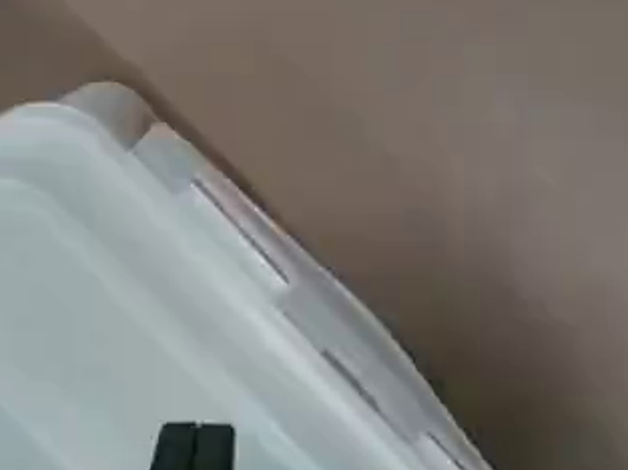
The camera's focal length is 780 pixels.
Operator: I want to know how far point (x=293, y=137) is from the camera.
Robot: Estimated at 0.295 meters.
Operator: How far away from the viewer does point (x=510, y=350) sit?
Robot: It's 0.333 meters away.
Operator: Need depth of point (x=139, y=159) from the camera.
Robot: 0.179 meters from the camera.
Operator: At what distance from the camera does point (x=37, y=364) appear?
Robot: 0.166 meters, roughly.
